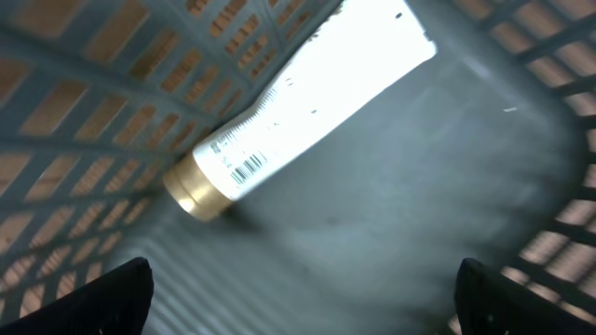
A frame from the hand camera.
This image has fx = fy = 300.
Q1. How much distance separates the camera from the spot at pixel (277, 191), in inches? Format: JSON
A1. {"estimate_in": 9.9}

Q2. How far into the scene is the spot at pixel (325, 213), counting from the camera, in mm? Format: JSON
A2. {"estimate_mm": 250}

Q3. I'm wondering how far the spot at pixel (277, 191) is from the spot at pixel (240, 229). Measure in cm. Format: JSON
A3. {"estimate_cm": 4.5}

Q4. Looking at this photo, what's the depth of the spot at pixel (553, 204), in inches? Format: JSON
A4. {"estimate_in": 8.5}

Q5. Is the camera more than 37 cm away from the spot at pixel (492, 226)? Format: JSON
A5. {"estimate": false}

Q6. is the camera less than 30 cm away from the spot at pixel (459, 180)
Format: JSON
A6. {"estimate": true}

